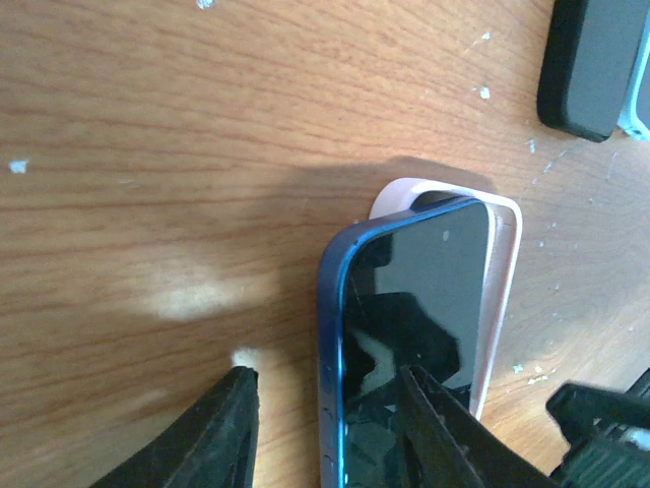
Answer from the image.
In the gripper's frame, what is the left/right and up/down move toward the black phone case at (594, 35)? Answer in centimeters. 10.9 cm right; 8.2 cm up
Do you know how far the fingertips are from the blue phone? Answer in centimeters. 3.3 cm
